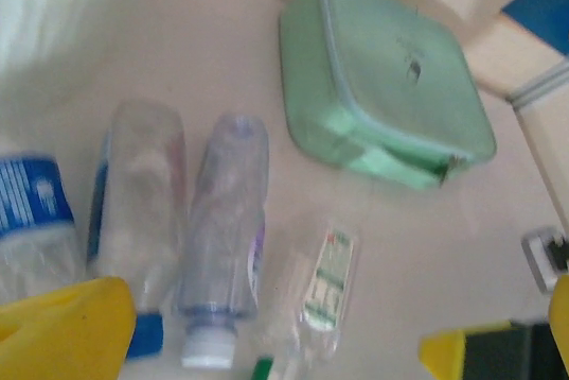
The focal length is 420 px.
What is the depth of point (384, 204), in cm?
47.9
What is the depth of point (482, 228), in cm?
58.3
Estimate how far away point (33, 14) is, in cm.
20.2
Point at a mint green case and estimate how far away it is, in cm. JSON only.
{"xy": [383, 103], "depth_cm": 40.8}
